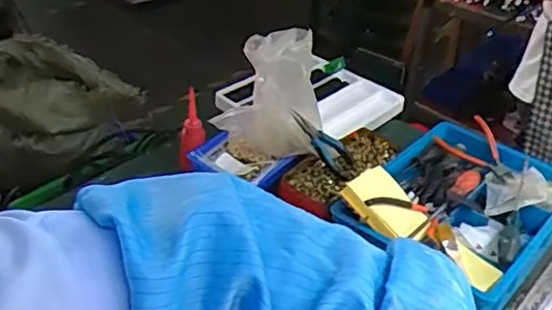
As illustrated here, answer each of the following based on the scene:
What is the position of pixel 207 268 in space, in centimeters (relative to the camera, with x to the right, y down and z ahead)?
(-3.0, 4.9, 25.6)

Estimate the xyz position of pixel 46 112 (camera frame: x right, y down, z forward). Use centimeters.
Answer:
(-64.6, -12.0, 166.1)

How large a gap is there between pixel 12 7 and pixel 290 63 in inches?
76.23

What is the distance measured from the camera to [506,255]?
86.2cm

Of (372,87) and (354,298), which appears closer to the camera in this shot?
(354,298)

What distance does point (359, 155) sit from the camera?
1126 mm

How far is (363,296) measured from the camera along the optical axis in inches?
9.97

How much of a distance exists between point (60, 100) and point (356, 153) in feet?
3.06

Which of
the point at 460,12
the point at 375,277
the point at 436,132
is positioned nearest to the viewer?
the point at 375,277

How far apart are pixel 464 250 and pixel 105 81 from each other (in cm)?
117.9

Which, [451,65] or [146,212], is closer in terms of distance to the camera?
[146,212]

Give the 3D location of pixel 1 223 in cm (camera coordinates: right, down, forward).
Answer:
(-11.5, 2.9, 24.9)

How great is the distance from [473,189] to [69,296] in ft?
2.91

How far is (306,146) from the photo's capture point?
1.05m

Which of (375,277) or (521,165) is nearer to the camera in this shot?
(375,277)

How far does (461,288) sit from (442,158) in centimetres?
84.7

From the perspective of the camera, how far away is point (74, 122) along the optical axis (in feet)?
5.52

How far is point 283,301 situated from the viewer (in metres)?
0.26

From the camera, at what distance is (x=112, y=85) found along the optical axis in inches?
67.10

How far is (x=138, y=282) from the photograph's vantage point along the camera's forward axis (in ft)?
0.76

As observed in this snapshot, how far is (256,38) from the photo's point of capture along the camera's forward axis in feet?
3.13

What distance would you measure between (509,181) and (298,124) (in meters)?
0.39

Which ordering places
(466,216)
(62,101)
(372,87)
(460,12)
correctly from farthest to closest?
(460,12) → (62,101) → (372,87) → (466,216)
